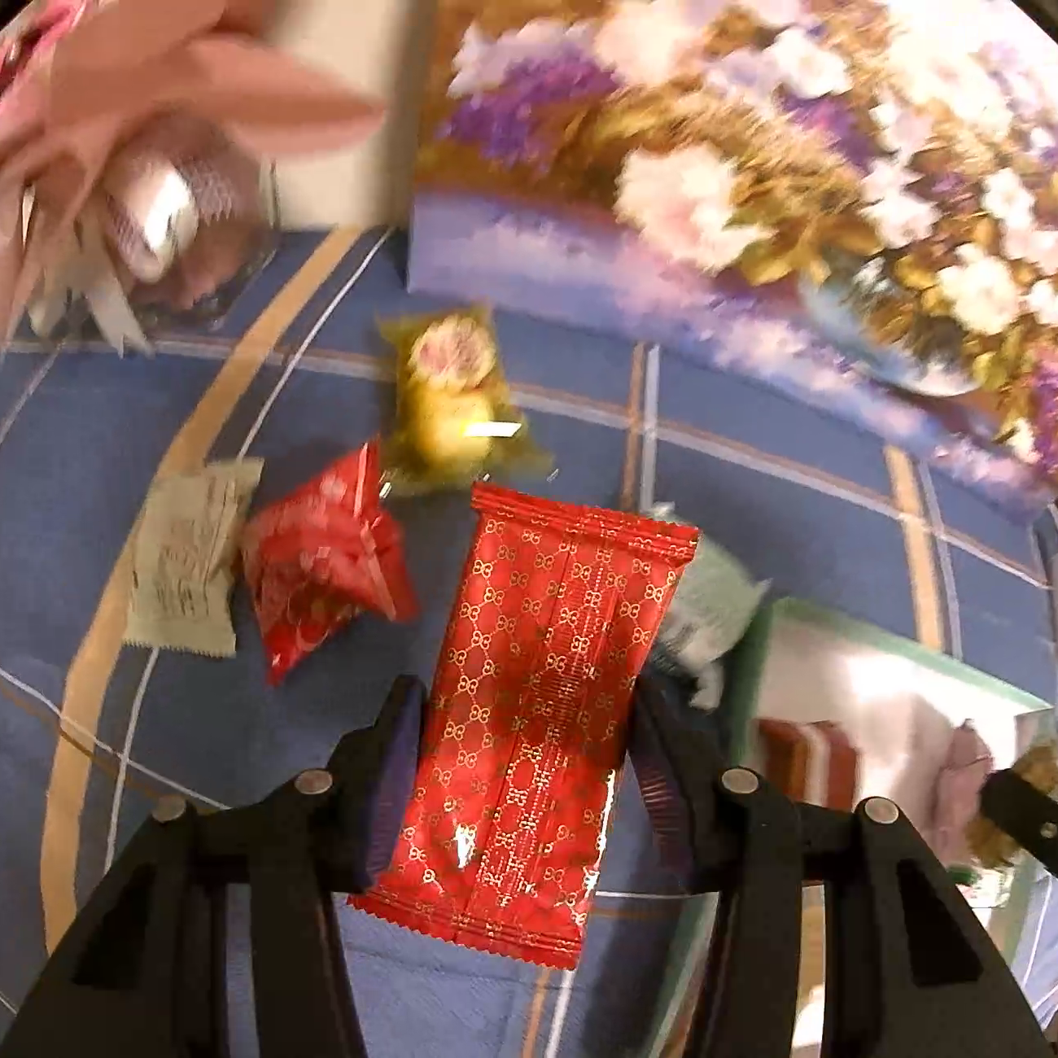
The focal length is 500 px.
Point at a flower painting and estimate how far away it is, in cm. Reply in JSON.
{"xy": [614, 215], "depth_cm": 22.4}
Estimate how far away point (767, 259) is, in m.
0.22
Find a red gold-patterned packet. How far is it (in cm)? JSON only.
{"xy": [565, 592], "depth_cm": 11.8}
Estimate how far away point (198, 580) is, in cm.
17.4
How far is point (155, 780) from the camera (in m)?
0.15
